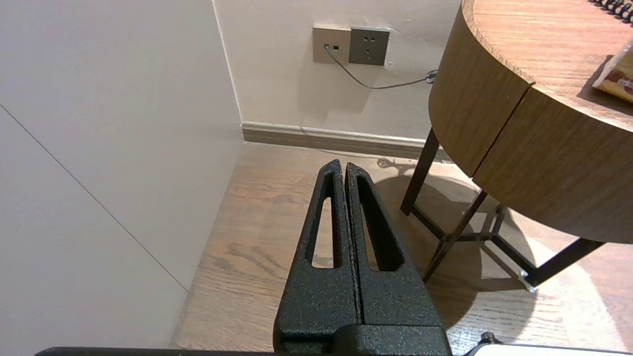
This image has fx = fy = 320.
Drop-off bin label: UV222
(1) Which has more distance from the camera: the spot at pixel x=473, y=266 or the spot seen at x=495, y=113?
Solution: The spot at pixel x=473, y=266
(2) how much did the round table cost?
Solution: Can't tell the price of the table from a photo.
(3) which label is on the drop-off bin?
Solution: UV222
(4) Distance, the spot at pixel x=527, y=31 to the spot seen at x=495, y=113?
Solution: 11.0 cm
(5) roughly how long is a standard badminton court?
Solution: About 13.4 m
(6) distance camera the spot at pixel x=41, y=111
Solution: 40.0 cm
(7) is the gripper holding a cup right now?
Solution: No, no cup there
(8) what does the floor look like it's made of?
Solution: Wood or wood-look planks
